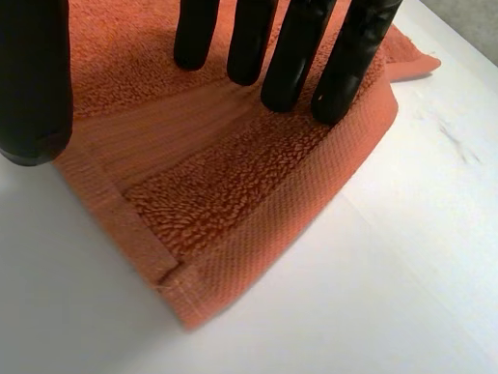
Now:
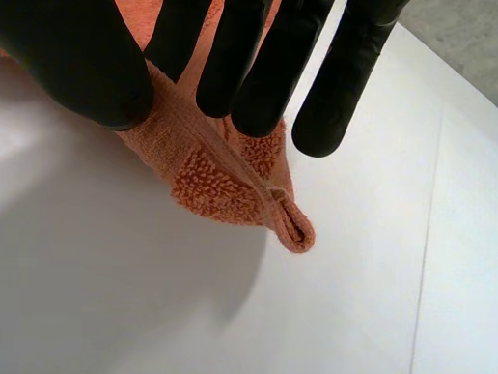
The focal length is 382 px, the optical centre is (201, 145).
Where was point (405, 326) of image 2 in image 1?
out of view
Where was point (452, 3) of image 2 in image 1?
out of view
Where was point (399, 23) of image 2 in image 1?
out of view
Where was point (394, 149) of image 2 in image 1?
out of view
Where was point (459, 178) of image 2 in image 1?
out of view
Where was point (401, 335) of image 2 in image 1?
out of view
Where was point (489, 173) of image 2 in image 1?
out of view
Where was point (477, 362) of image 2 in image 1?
out of view
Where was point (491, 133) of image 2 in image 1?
out of view
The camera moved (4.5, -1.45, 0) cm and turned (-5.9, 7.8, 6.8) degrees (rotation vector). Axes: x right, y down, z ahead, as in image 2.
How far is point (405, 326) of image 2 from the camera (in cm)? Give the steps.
In image 1: out of view, so can't triangulate
Depth by eye ≈ 18.9 cm
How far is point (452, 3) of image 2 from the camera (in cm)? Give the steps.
In image 1: out of view, so can't triangulate
Depth by eye ≈ 54.0 cm
